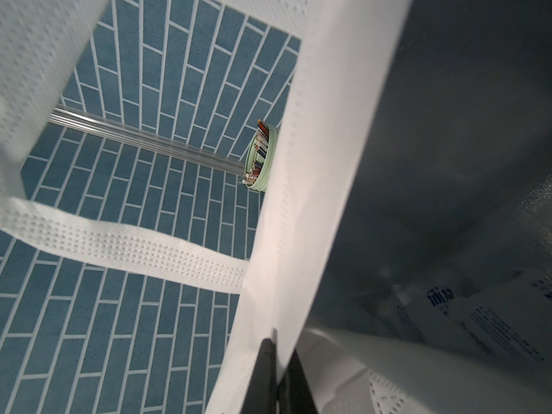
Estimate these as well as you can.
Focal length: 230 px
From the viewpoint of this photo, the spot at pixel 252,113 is 61 cm away.
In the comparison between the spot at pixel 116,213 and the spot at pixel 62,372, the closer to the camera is the spot at pixel 62,372.
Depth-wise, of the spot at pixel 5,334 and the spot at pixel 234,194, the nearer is the spot at pixel 5,334.
